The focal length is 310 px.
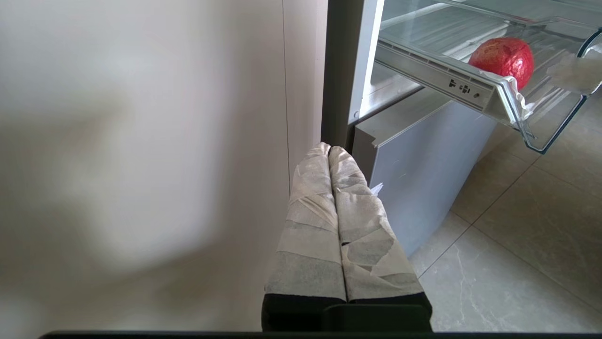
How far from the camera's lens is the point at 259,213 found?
498mm

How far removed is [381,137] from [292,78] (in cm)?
16.8

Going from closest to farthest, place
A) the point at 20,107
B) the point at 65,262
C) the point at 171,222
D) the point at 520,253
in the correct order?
the point at 20,107 < the point at 65,262 < the point at 171,222 < the point at 520,253

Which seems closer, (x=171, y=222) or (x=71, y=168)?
(x=71, y=168)

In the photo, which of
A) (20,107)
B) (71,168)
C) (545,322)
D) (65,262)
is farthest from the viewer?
(545,322)

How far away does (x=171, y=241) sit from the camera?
0.40 metres

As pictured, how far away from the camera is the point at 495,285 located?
44.28 inches

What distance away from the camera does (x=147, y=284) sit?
0.42 metres

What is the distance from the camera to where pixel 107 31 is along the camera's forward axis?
0.745ft

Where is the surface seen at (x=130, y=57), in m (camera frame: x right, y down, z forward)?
(-0.139, -0.094, 0.247)

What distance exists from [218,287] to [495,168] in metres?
1.51

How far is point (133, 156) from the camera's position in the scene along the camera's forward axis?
0.30m

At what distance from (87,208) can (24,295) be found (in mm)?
113

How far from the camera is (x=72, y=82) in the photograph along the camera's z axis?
0.23m

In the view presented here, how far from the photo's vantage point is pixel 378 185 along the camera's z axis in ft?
1.73

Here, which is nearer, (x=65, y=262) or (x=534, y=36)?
(x=65, y=262)

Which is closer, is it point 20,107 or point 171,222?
point 20,107

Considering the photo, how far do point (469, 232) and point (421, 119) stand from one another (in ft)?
3.26

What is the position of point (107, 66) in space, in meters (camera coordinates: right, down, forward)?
(-0.154, -0.085, 0.240)

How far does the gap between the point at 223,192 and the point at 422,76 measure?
1.057ft

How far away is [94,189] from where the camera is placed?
29.0 centimetres

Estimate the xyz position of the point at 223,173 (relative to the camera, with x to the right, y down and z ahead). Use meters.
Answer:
(-0.100, 0.001, 0.393)
